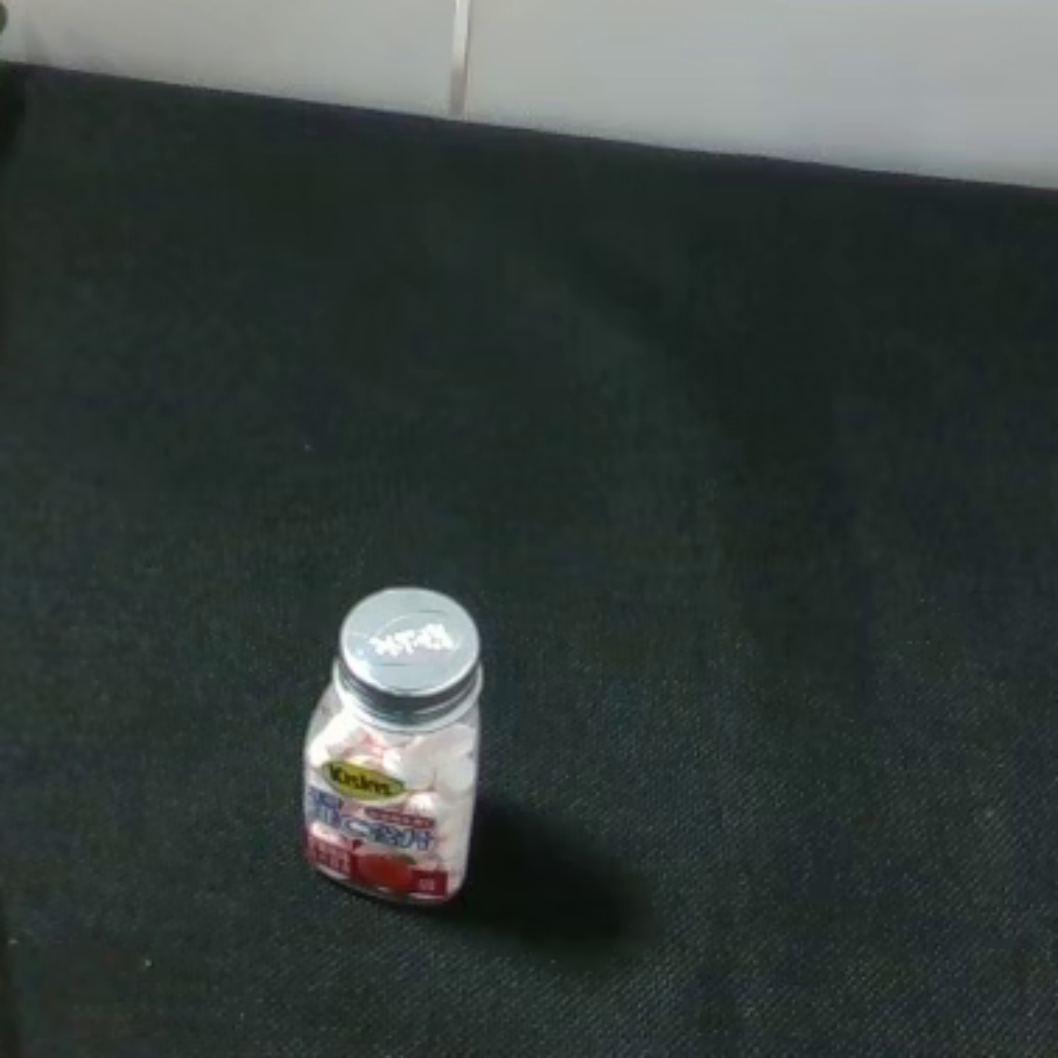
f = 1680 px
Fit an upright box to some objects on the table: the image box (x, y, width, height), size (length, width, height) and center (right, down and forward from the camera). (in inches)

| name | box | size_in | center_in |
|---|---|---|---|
| small candy bottle | [305, 588, 176, 316] | [1.5, 1.2, 3.3] | [-1.2, 2.2, 15.7] |

